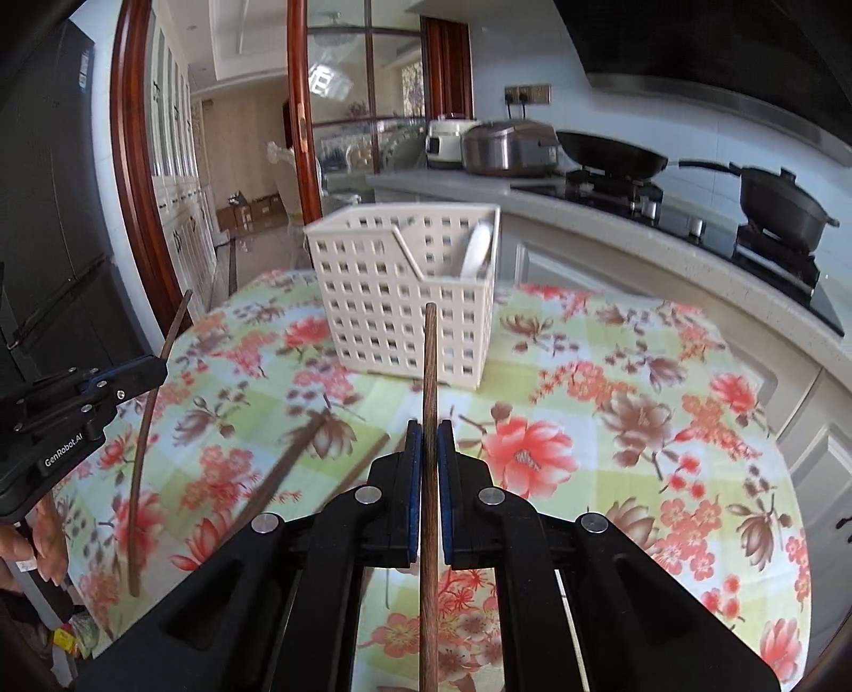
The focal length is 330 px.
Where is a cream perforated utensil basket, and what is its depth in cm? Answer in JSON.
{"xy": [383, 260], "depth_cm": 24.1}
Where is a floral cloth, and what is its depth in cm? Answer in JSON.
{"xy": [619, 407], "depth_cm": 26.5}
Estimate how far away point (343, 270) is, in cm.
25.9
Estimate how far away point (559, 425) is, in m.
0.256
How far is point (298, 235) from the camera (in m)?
2.431
